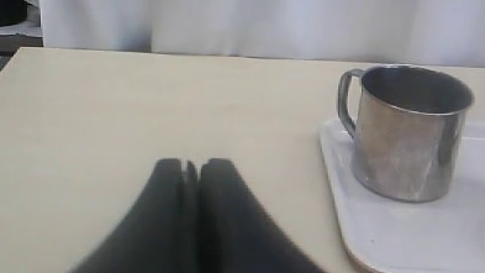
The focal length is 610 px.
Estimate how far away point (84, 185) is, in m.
0.517
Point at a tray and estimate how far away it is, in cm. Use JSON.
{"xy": [458, 239], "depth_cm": 46.2}
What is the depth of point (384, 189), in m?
0.504
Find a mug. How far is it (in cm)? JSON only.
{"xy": [406, 130], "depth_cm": 47.6}
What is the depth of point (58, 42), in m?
0.775
